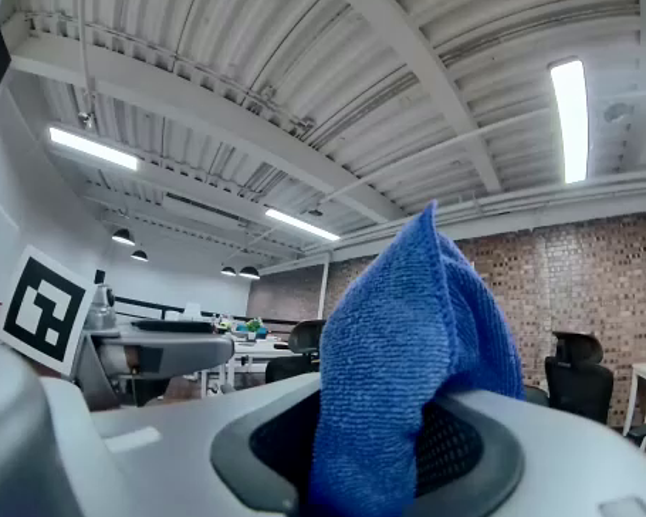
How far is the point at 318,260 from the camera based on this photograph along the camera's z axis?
496.3cm

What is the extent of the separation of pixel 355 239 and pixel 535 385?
339.4cm

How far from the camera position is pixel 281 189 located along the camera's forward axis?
10.759 ft

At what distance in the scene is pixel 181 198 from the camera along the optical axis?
348.4 cm

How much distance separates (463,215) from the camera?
2245 mm

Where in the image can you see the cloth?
[396,381]

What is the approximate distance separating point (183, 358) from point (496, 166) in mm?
2729

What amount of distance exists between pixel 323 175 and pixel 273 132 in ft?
2.235

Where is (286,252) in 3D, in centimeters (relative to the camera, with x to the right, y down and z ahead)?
(-91.7, -16.1, 539.0)

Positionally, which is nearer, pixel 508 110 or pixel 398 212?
pixel 508 110

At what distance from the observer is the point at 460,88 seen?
119.4 cm

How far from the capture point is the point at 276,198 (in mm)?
3587

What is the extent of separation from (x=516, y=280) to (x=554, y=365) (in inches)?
61.69

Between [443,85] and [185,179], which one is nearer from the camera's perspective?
[443,85]

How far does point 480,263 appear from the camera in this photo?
2.194 metres

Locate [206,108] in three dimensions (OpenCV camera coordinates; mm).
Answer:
(-1080, -1310, 1657)

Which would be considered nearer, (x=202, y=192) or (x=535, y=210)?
(x=535, y=210)

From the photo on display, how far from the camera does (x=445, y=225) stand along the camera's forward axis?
271.0 cm
